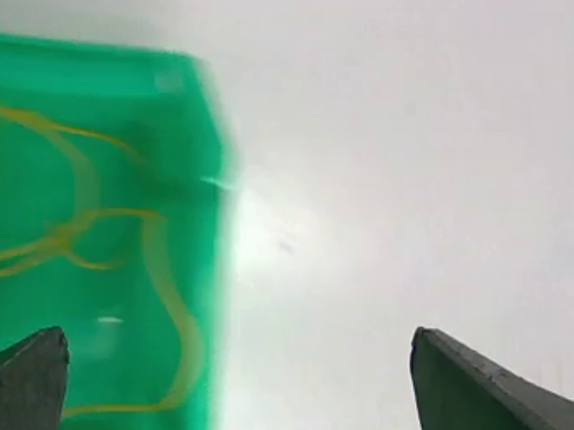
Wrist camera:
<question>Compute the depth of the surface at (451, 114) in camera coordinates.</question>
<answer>Roughly 353 mm from the viewpoint.</answer>
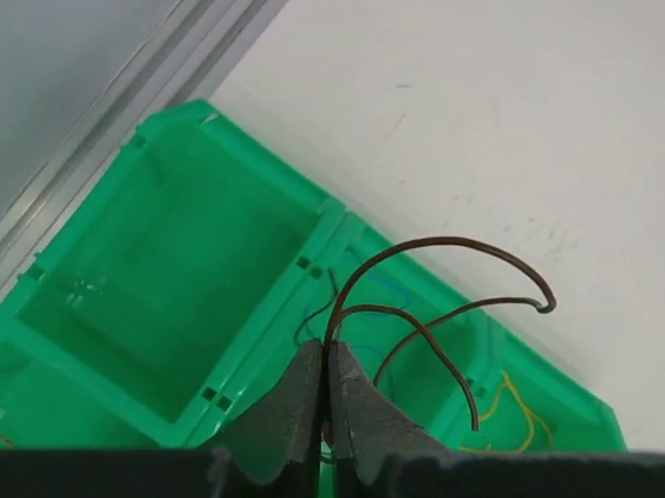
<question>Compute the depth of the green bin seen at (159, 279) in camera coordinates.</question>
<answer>Roughly 372 mm from the viewpoint.</answer>
